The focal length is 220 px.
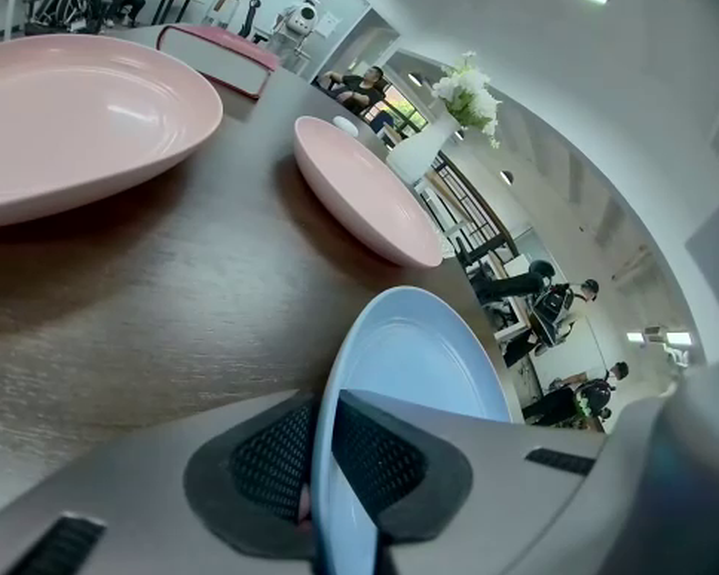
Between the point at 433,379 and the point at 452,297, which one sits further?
the point at 452,297

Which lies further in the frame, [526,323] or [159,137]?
[526,323]

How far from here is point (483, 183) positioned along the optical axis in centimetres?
426.1

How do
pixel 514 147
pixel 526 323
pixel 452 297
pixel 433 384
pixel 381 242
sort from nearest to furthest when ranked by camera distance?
pixel 433 384 < pixel 381 242 < pixel 452 297 < pixel 526 323 < pixel 514 147

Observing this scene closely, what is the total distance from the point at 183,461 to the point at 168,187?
0.151 meters

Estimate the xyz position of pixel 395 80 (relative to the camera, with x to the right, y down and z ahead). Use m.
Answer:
(0.929, -4.397, 3.814)

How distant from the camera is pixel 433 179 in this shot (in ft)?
5.278

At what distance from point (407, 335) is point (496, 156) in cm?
538.9

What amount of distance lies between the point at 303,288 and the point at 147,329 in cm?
9.1

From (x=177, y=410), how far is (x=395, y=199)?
366mm

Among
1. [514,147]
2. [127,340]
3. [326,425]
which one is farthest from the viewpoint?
[514,147]

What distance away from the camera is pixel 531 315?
2071 millimetres

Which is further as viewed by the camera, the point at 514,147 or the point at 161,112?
the point at 514,147

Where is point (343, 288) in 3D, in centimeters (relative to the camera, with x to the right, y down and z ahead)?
(-1.2, 0.1, 17.0)

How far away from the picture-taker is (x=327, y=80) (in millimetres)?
2211

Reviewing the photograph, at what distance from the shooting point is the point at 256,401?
8.7cm

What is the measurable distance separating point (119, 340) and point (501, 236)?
2.756 meters

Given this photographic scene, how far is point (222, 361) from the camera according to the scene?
0.278ft

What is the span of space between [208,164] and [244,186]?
0.110 ft

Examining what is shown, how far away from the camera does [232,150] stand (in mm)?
160

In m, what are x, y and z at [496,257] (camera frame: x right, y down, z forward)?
(1.495, -0.313, 2.287)

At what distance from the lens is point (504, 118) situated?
11.012 ft

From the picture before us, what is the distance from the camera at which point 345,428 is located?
92 millimetres
